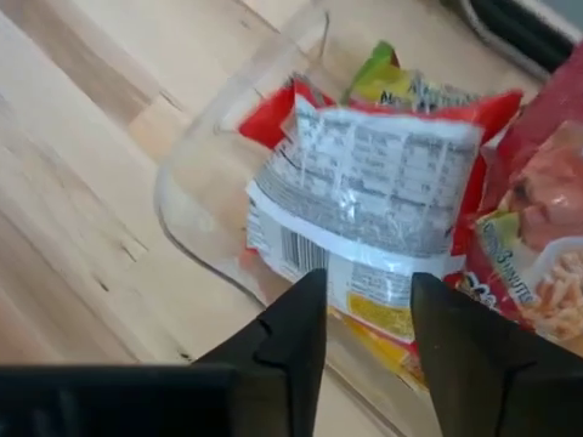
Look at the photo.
| side shift to align with the packet at [570, 254] | 2.5 inches right |
| fingertips to the packet at [570, 254] along approach axis | 0.5 inches |
